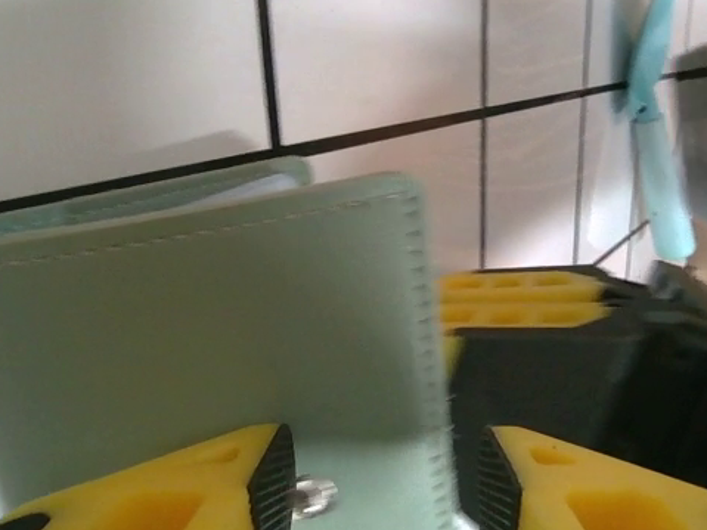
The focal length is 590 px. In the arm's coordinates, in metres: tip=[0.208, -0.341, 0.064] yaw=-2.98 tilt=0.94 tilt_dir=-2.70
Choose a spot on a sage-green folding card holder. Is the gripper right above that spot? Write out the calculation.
Sage-green folding card holder: pixel (126, 325)
Spot straight below the gripper: (359, 439)
Error right in the image: about -0.026 m
Error up in the image: about 0.022 m
Image right, in the arm's axes = (cos(yaw), sin(yaw)) = (cos(-2.98), sin(-2.98)) = (-0.987, -0.161)
Image up, in the arm's axes = (-sin(yaw), cos(yaw)) = (0.161, -0.987)
Move = error right * image right + error up * image up = -0.026 * (-0.987, -0.161) + 0.022 * (0.161, -0.987) = (0.029, -0.018) m
Target = tip + move = (0.208, -0.341) + (0.029, -0.018) = (0.237, -0.359) m
Length of the move = sqrt(0.029^2 + (-0.018)^2) = 0.034 m
Lined up (within 0.02 m)? 0.034 >= 0.02, so no
